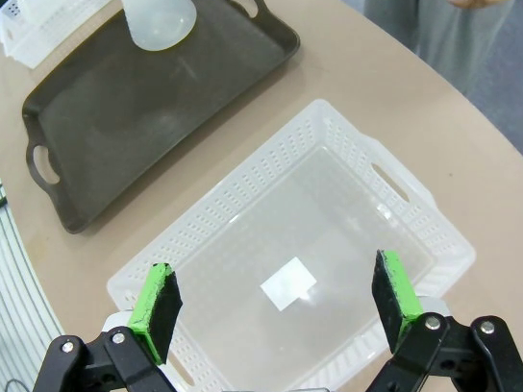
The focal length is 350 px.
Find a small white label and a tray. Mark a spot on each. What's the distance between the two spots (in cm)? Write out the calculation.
Small white label: pixel (288, 283), depth ≈ 36.3 cm
Tray: pixel (136, 102), depth ≈ 45.8 cm
Offset across the image ≈ 30.6 cm
Depth offset = 45.8 - 36.3 = 9.5 cm
Total distance = √(offset across the image² + depth offset²) = √(30.6² + 9.5²) = 32.0 cm
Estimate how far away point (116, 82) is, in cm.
47.7
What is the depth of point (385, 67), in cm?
41.6
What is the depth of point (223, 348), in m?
0.355
